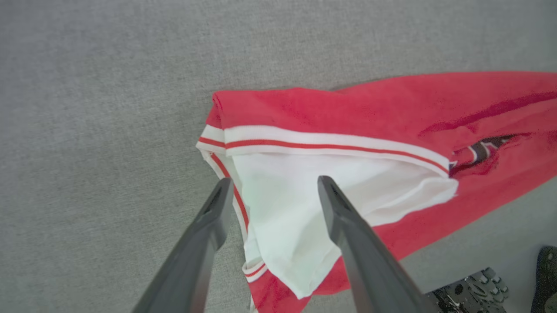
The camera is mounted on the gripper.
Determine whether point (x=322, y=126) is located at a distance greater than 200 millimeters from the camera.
no

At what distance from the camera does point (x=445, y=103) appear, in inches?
7.6 inches

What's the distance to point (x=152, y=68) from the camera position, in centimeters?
16.0 centimeters

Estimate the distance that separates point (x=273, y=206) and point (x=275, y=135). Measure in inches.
2.0 inches

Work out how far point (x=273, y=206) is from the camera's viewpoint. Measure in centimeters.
15.7 centimeters

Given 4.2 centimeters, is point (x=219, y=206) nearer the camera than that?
no

